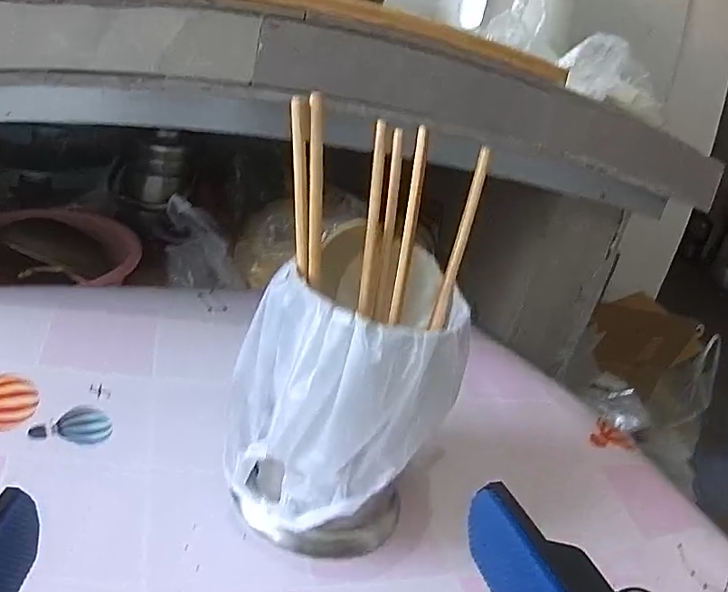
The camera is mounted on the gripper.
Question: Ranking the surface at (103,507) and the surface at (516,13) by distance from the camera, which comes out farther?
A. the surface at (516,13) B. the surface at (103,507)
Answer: A.

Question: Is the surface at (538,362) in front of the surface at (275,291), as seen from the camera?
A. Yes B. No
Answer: B.

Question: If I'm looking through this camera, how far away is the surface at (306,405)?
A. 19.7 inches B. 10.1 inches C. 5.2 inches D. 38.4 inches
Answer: B.

